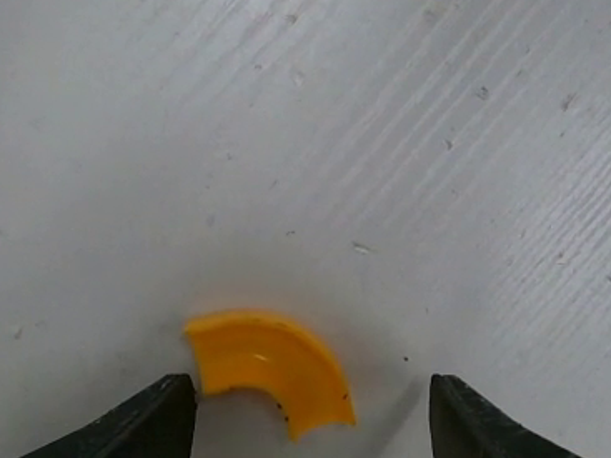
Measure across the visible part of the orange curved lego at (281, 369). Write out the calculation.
Real span ≈ 3.0 cm
Edge pixels: (203, 389), (334, 356)
Span in pixels = sqrt((334 - 203)^2 + (389 - 356)^2) = 135 px
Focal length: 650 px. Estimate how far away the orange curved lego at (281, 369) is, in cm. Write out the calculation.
Depth = focal length * real span / span in pixels = 650 * 3.0 / 135 = 14.4 cm
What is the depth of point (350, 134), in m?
0.142
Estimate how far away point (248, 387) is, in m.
0.147
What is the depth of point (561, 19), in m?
0.142
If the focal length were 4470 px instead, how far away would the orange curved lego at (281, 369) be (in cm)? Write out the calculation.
Depth = focal length * real span / span in pixels = 4470 * 3.0 / 135 = 99.3 cm
